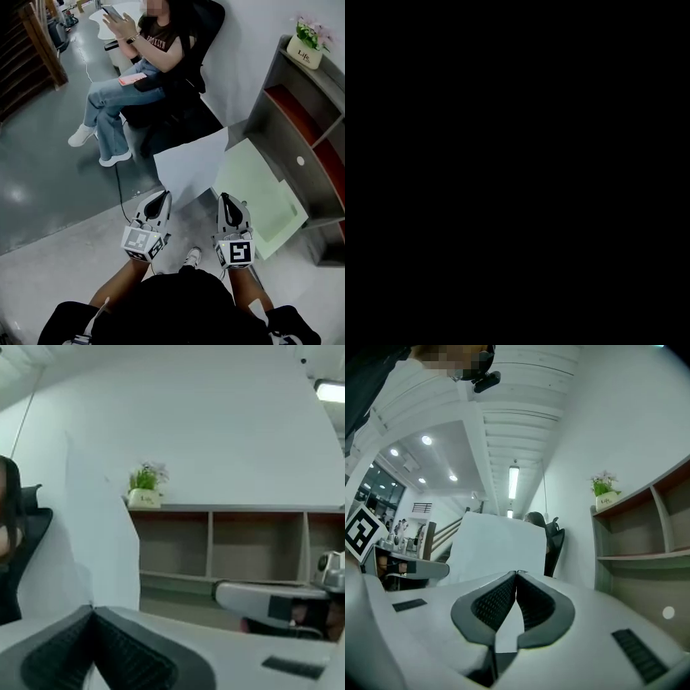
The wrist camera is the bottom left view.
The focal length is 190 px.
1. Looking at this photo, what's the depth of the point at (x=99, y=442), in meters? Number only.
0.967
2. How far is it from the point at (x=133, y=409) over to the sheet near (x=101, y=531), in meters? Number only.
1.089
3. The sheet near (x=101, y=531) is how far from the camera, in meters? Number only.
0.122
